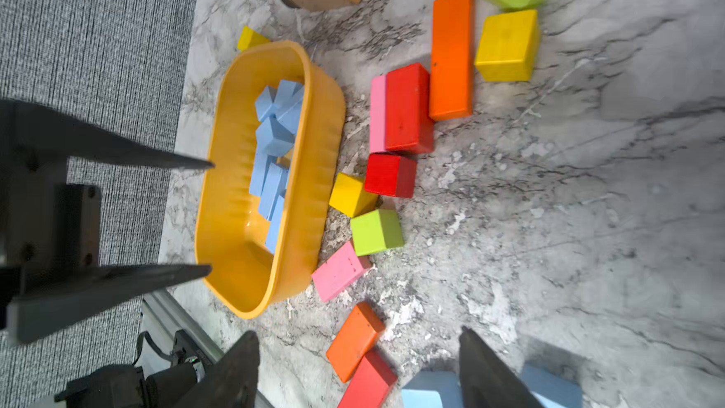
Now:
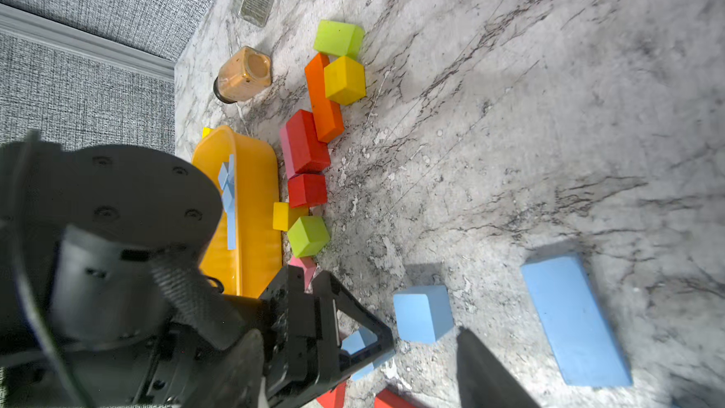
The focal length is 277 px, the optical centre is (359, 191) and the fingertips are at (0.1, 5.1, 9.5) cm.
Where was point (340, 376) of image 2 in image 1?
out of view
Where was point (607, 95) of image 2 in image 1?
out of view
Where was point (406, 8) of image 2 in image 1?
out of view
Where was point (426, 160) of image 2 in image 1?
[612, 216]
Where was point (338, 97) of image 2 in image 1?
[493, 69]
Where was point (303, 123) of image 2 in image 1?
[418, 85]
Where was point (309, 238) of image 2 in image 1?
[386, 242]
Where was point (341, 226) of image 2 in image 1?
[426, 237]
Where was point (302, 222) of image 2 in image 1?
[379, 217]
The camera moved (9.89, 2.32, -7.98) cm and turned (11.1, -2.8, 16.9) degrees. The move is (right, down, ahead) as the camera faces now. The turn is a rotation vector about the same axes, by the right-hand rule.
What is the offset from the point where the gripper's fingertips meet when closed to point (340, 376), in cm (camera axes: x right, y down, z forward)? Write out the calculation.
Match in image 1: out of view, so can't triangulate
Estimated depth ≈ 16.7 cm
Right of the camera ≈ -1.2 cm
Down from the camera ≈ 10.4 cm
From the fingertips = (right, down, depth) - fingertips = (-1.2, 10.4, 16.7) - (0.1, 5.1, 9.5) = (-1.3, 5.3, 7.2) cm
Would the fingertips close on that exact spot? no
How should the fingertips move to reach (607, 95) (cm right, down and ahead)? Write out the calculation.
Match in image 1: out of view, so can't triangulate
Estimated depth ≈ 15.4 cm
Right of the camera ≈ 13.8 cm
Down from the camera ≈ -5.0 cm
From the fingertips = (right, down, depth) - fingertips = (13.8, -5.0, 15.4) - (0.1, 5.1, 9.5) = (13.7, -10.1, 5.9) cm
Would the fingertips close on that exact spot? no
